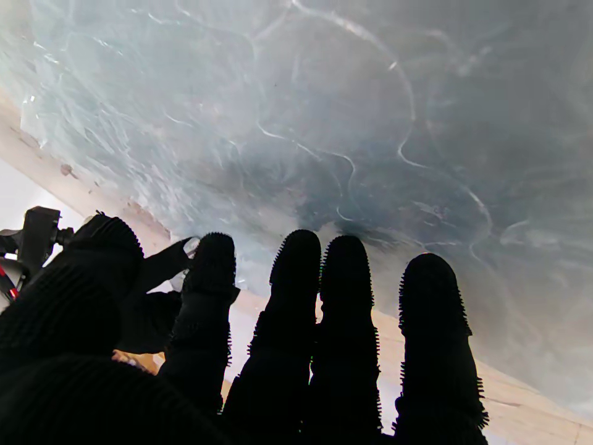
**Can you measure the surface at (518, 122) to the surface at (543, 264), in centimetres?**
5.1 cm

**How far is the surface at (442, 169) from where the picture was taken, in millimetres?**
89 mm

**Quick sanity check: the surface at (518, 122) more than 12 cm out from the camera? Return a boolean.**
false

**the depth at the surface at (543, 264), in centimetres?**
10.1 cm

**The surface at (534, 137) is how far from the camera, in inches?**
2.8 in

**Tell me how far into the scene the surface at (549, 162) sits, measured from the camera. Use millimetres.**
74 mm

